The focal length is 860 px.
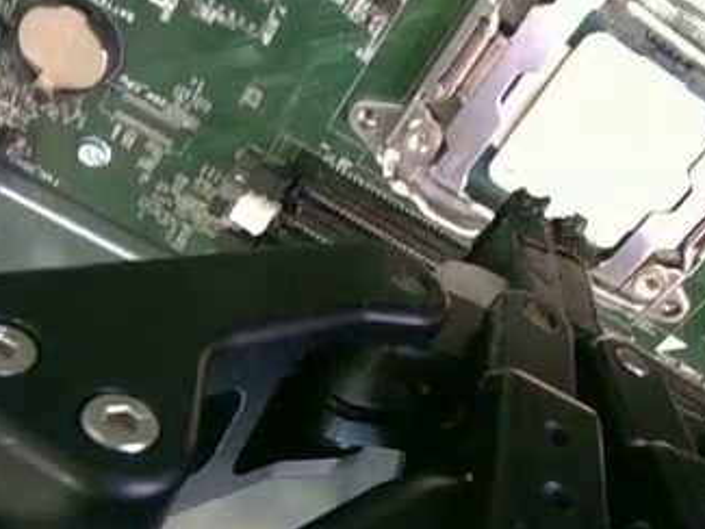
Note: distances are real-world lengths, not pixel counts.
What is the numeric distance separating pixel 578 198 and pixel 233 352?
0.433ft

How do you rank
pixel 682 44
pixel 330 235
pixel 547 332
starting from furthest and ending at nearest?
1. pixel 330 235
2. pixel 682 44
3. pixel 547 332

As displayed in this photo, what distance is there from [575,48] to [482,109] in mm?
25

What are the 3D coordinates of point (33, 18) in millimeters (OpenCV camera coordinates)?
(-69, -54, 202)

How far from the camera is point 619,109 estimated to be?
188 mm

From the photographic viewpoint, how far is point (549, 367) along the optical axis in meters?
0.107

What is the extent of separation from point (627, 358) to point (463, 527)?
52mm

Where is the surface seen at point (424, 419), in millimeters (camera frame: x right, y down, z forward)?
(9, 20, 112)

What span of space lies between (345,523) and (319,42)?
0.472 feet

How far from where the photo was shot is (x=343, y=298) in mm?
103

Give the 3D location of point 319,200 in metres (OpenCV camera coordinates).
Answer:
(-0.007, -0.016, 0.218)

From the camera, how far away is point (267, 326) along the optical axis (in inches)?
3.66

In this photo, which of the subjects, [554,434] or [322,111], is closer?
[554,434]

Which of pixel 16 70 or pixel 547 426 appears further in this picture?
pixel 16 70

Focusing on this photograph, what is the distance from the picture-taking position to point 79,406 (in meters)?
0.074

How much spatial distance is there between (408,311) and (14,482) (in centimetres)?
5.2

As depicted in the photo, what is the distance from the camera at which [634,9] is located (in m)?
0.180

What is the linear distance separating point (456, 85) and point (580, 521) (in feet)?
0.436

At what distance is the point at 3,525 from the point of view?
0.235ft

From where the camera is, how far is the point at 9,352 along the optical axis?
0.249 ft

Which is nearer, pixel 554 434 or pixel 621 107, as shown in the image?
pixel 554 434

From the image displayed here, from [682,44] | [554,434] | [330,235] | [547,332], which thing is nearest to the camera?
[554,434]

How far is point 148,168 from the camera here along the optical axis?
0.225m
